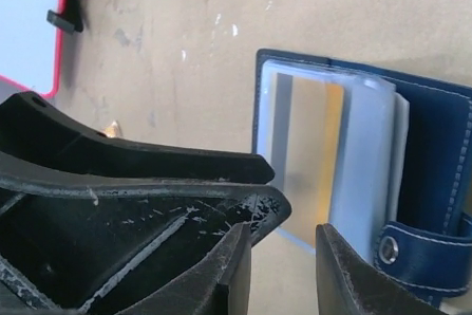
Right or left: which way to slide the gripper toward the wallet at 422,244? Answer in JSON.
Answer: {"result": "right"}
